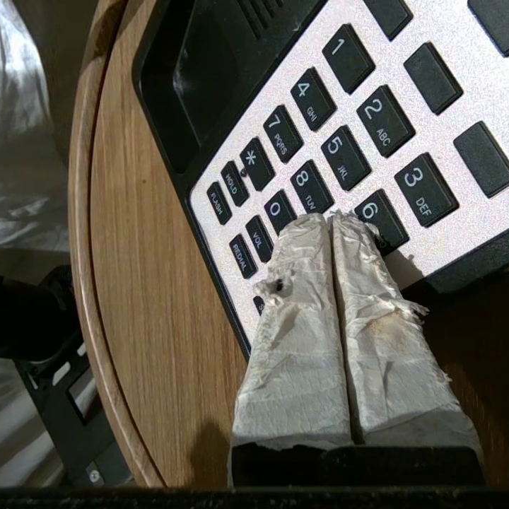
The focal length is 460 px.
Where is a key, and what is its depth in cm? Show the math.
Position in the image: (341, 150)
Edge pixels: (332, 135), (358, 182)
Span in pixels = sqrt((358 - 332)^2 + (182 - 135)^2) = 54 px
Actual span: about 1.5 cm
Depth = focal length * actual span / span in pixels = 460 * 1.5 / 54 = 12.8 cm
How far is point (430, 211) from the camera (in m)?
0.108
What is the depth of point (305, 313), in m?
0.089
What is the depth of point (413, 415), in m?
0.073
